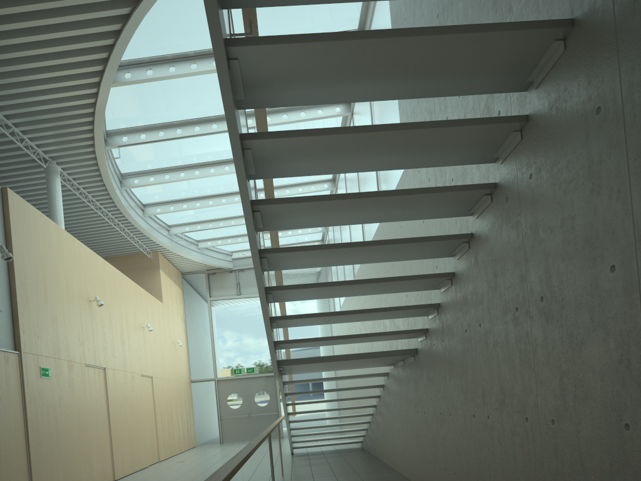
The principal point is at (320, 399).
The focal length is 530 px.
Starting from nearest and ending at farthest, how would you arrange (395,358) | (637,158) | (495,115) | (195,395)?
(637,158), (495,115), (395,358), (195,395)

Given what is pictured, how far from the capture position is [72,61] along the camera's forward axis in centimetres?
620

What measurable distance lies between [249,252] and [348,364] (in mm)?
12272

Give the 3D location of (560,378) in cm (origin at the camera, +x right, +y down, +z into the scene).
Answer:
(122, -11, 270)

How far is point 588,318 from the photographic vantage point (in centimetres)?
240

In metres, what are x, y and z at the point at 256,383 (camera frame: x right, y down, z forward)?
(-2.11, -0.53, 17.47)

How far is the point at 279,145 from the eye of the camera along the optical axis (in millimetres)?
2818

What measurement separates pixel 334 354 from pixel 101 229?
25.3 ft

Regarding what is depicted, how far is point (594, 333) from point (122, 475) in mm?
9168

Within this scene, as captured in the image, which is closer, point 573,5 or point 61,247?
point 573,5

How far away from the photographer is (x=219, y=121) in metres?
8.94

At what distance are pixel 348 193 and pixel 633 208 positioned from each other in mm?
1667

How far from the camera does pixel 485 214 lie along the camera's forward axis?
3.50 metres

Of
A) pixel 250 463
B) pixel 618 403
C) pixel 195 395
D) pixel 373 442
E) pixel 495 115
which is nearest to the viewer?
pixel 618 403

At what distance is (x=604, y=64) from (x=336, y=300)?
1304cm

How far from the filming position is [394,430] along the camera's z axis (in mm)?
7571

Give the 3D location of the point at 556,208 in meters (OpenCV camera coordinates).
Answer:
(1.15, -0.93, 2.59)

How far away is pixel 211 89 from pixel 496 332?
22.5 ft

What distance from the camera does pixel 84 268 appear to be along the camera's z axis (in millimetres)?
8962

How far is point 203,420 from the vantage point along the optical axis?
56.9 feet

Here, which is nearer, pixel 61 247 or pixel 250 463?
pixel 61 247

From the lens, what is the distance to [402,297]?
6259mm

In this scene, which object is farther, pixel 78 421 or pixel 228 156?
pixel 228 156
